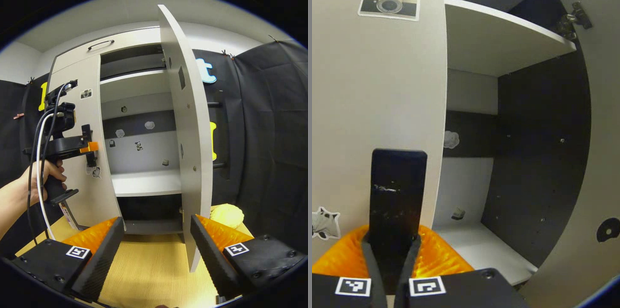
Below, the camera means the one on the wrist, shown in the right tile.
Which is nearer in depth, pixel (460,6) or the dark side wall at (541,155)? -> Pixel (460,6) sits closer.
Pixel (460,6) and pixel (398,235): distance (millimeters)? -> Looks like 260mm.
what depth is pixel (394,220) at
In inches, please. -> About 4.2in.
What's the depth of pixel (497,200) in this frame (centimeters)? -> 48.8cm.
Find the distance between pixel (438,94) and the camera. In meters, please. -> Approximately 0.141m.
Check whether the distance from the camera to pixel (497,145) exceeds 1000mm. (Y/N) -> N
